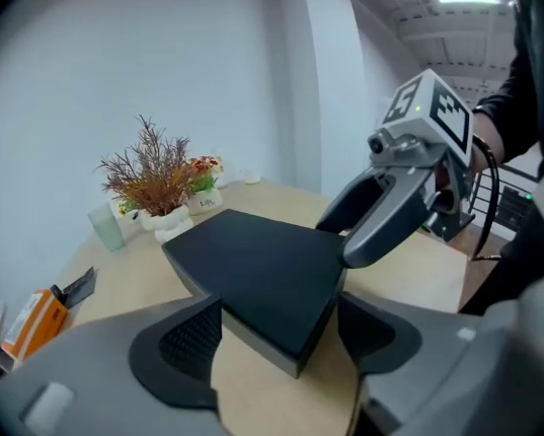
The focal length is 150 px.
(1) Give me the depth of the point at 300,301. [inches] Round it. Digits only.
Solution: 4
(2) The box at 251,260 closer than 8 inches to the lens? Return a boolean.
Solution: true
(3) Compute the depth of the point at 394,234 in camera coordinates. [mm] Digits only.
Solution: 92
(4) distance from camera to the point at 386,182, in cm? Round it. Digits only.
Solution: 12
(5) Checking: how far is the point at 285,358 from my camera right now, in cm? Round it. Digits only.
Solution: 8
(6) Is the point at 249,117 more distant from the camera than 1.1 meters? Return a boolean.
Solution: false
